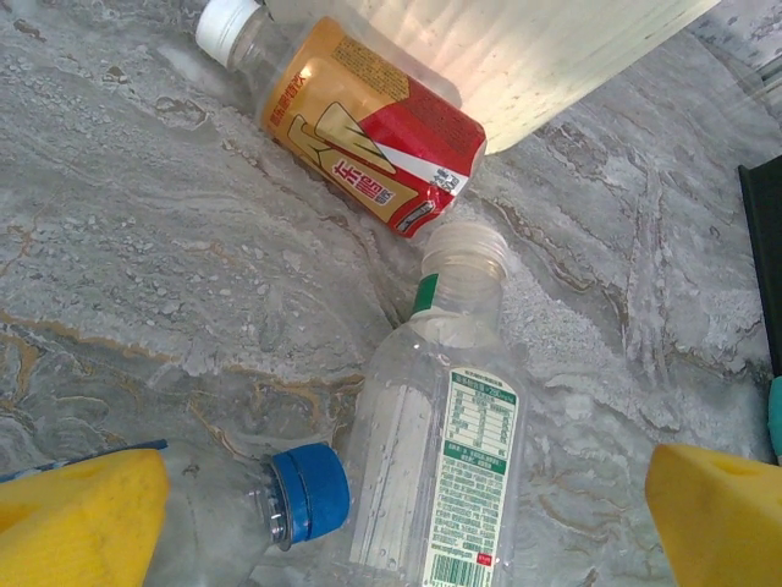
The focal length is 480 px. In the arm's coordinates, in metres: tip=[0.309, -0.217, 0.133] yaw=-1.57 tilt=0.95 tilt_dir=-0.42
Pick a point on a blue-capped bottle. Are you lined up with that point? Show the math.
Blue-capped bottle: pixel (232, 508)
Where the gripper would land if lowered straight down: (287, 481)
Offset right in the image ≈ -0.016 m
Offset up in the image ≈ -0.008 m
Image right, in the arm's axes = (cos(yaw), sin(yaw)) = (cos(-1.57), sin(-1.57)) = (0.001, -1.000)
Image up, in the arm's axes = (-sin(yaw), cos(yaw)) = (1.000, 0.001)
Move = offset right × image right + offset up × image up = -0.016 × (0.001, -1.000) + (-0.008) × (1.000, 0.001) = (-0.008, 0.016) m
Target = tip + move = (0.309, -0.217) + (-0.008, 0.016) = (0.301, -0.201) m
Distance to move = √((-0.008)² + 0.016²) = 0.018 m
Lined up (within 0.02 m)? 0.018 < 0.02, so yes
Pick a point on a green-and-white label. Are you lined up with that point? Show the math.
Green-and-white label: pixel (482, 410)
Where the gripper would land if lowered straight down: (287, 481)
Offset right in the image ≈ 0.063 m
Offset up in the image ≈ 0.025 m
Image right, in the arm's axes = (cos(yaw), sin(yaw)) = (cos(-1.57), sin(-1.57)) = (0.001, -1.000)
Image up, in the arm's axes = (-sin(yaw), cos(yaw)) = (1.000, 0.001)
Move = offset right × image right + offset up × image up = 0.063 × (0.001, -1.000) + 0.025 × (1.000, 0.001) = (0.025, -0.063) m
Target = tip + move = (0.309, -0.217) + (0.025, -0.063) = (0.334, -0.280) m
Distance to move = √(0.025² + (-0.063)²) = 0.068 m
Lined up (within 0.02 m)? 0.068 ≥ 0.02, so no
